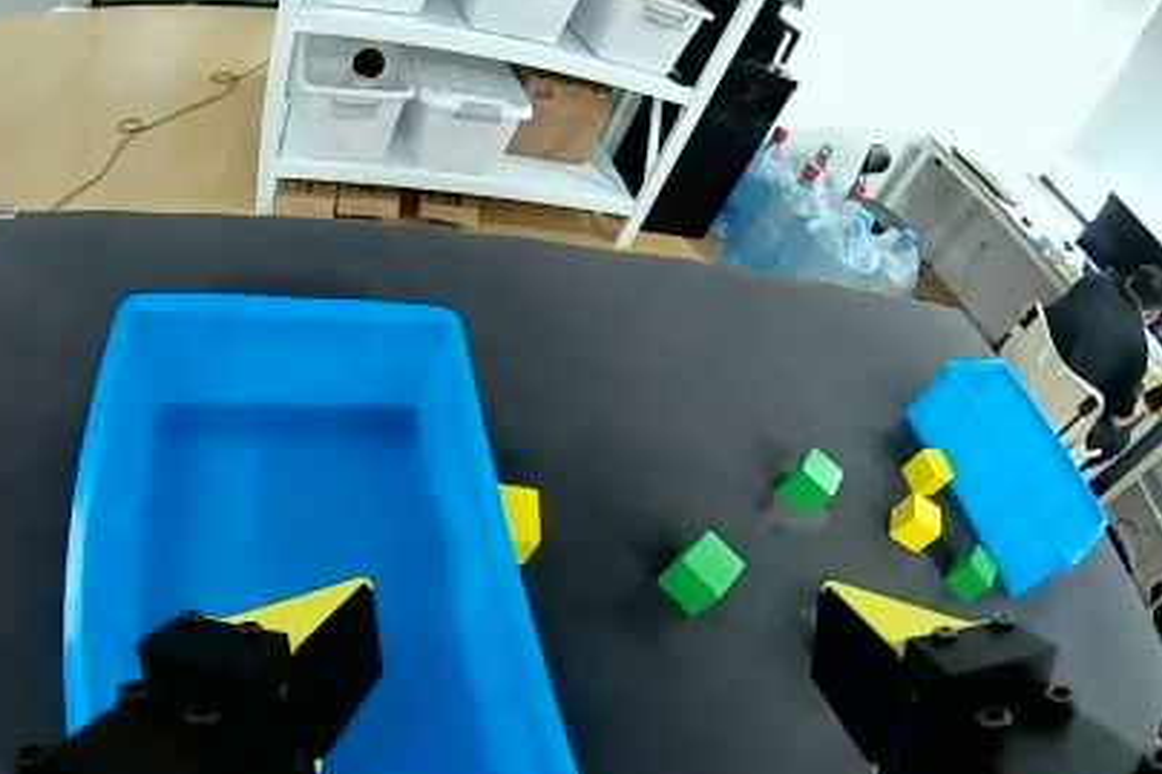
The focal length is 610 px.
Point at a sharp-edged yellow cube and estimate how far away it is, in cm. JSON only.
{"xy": [524, 507], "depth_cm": 29.3}
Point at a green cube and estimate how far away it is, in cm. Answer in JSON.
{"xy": [697, 579], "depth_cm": 30.1}
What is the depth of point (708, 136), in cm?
180.9
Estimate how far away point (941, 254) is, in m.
2.88
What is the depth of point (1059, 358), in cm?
129.8
